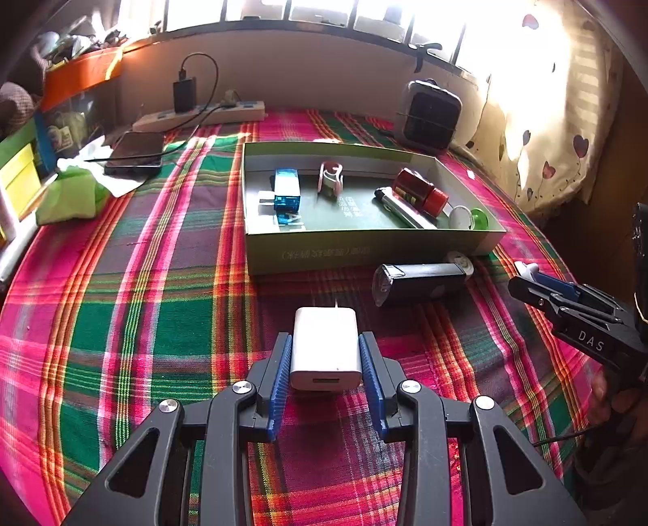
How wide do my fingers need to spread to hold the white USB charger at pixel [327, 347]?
30 mm
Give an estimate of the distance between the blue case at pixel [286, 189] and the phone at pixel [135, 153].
216 mm
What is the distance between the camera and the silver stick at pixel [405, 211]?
220 mm
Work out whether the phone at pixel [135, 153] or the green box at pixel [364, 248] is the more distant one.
The phone
